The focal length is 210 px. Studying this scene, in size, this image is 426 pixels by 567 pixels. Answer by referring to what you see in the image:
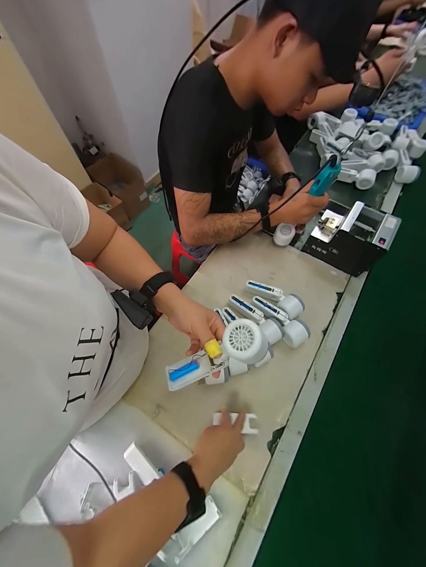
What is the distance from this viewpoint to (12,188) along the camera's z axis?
182 mm

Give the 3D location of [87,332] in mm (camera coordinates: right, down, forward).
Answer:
(-138, 54, 236)

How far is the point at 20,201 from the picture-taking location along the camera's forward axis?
189 mm

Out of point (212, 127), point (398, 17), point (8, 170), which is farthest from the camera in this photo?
point (398, 17)

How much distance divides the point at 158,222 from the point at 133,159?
0.46 m

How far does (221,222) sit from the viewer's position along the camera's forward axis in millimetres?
595

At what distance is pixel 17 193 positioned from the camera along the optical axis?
0.19 m

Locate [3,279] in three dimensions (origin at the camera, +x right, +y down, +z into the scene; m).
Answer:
(-0.168, -0.003, 0.172)

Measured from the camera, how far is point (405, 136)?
0.82 m

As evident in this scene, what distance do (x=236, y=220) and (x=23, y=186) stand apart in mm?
477

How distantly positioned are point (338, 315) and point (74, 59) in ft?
5.55

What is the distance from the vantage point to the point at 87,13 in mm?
941

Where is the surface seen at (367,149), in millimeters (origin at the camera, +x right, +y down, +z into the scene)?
(589, -514, 818)

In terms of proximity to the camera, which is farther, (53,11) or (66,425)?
(53,11)

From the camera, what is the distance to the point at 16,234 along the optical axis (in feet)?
0.60

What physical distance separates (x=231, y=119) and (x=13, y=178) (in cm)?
57.2

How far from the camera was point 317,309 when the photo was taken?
0.60 metres

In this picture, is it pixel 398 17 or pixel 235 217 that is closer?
pixel 235 217

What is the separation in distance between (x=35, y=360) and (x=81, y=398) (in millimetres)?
73

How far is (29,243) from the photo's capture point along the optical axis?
194 mm

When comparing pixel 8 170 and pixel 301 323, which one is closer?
pixel 8 170

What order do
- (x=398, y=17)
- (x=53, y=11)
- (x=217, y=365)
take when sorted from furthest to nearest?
(x=398, y=17)
(x=53, y=11)
(x=217, y=365)

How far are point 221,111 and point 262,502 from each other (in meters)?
0.90
